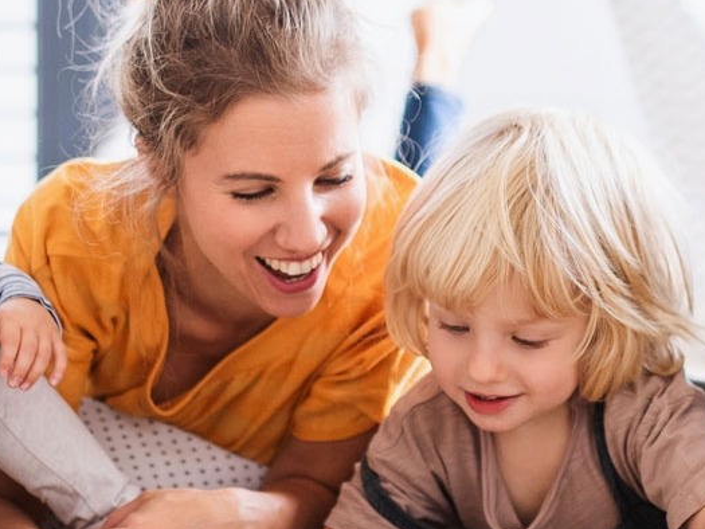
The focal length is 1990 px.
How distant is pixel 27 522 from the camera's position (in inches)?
61.3

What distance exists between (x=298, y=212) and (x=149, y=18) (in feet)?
0.71

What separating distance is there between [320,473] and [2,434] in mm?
303

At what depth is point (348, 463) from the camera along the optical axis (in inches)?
65.8

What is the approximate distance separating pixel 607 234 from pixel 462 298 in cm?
12

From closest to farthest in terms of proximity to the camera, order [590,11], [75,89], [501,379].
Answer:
[501,379] < [590,11] < [75,89]

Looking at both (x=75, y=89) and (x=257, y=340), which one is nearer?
(x=257, y=340)

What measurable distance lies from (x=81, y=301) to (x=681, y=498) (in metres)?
0.54

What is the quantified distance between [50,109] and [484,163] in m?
2.48

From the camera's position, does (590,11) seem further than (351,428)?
Yes

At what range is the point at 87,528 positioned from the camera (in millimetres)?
1514

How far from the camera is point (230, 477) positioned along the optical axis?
1.70 meters

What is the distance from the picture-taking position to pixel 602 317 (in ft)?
4.78

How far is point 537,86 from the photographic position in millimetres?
3128

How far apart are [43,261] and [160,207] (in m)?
0.12

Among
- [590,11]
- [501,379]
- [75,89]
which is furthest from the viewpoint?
[75,89]

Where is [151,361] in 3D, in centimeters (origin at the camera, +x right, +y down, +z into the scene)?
(-17, 8, 170)

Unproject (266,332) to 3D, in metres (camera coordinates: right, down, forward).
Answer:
(-0.07, 0.06, 1.67)

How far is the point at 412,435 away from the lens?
61.2 inches

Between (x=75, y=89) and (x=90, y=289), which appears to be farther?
(x=75, y=89)

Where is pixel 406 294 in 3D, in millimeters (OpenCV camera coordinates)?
(41, 23, 1521)

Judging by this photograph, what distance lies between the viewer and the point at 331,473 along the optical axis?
1663 mm

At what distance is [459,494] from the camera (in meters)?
1.57
